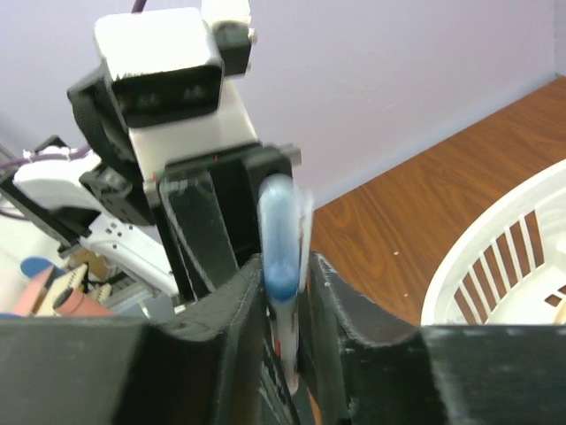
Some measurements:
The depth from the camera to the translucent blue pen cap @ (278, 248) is 0.104 m.
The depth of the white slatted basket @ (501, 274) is 0.425 m.
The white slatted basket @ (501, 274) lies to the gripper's right.
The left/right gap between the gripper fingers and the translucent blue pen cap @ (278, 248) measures 0.002 m left.
